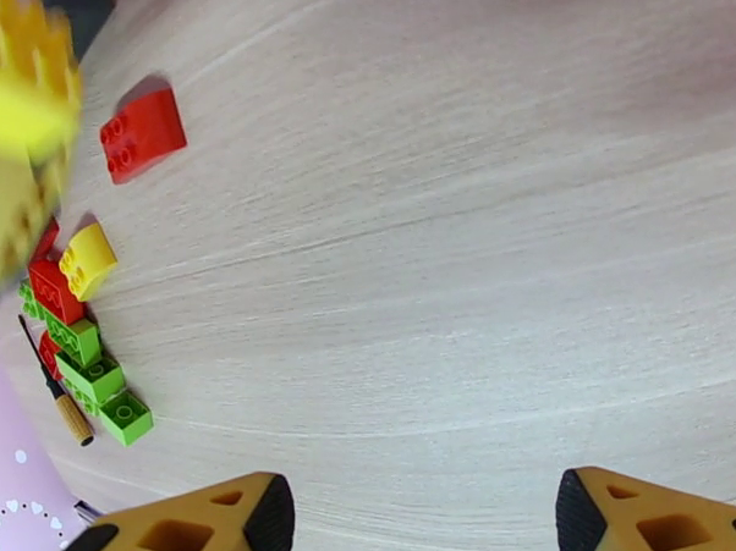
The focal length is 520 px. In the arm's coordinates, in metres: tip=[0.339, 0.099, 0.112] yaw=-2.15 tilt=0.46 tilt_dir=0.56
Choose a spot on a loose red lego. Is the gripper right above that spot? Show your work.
Loose red lego: pixel (146, 135)
Spot straight below the gripper: (542, 301)
Gap right in the picture ≈ -0.186 m
Gap up in the picture ≈ 0.061 m
Picture right, in the arm's axes = (cos(yaw), sin(yaw)) = (cos(-2.15), sin(-2.15)) = (-0.547, -0.837)
Picture up, in the arm's axes = (-sin(yaw), cos(yaw)) = (0.837, -0.547)
Move = gap right × picture right + gap up × picture up = -0.186 × (-0.547, -0.837) + 0.061 × (0.837, -0.547) = (0.153, 0.122) m
Target = tip + move = (0.339, 0.099) + (0.153, 0.122) = (0.492, 0.221) m
Distance to move = √(0.153² + 0.122²) = 0.196 m
Lined up (within 0.02 m)? 0.196 ≥ 0.02, so no
